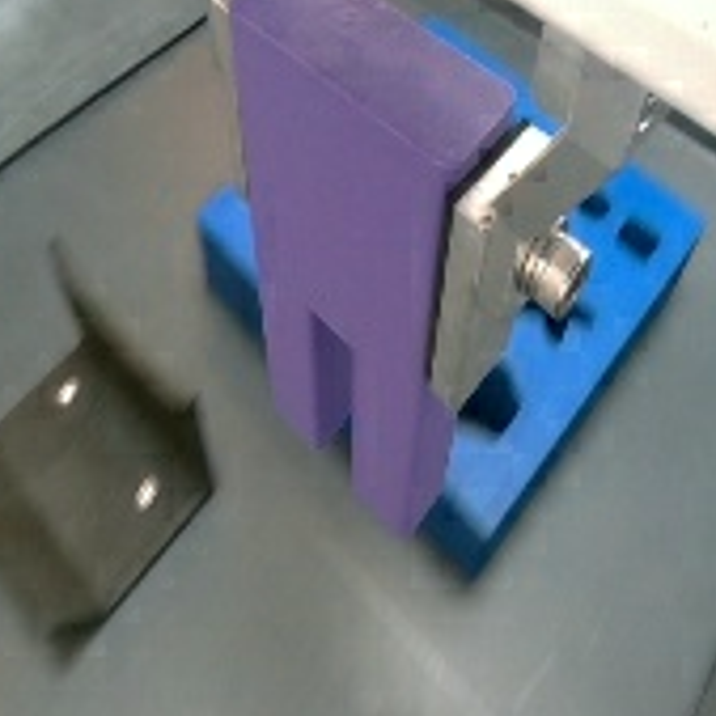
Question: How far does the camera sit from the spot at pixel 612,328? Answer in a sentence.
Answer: It's about 15.0 in away.

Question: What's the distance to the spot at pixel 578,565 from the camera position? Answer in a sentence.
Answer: It's about 14.6 in away.

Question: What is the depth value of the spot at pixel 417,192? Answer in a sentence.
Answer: The depth is 4.4 in.

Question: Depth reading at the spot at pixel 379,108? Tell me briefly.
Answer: Estimated at 4.4 in.

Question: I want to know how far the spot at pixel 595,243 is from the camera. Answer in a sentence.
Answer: It's 16.2 in away.

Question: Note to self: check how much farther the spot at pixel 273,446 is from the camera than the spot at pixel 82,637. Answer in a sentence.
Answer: Depth difference is 2.2 in.

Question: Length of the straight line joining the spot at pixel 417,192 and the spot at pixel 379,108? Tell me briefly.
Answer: Best guess: 0.5 in.

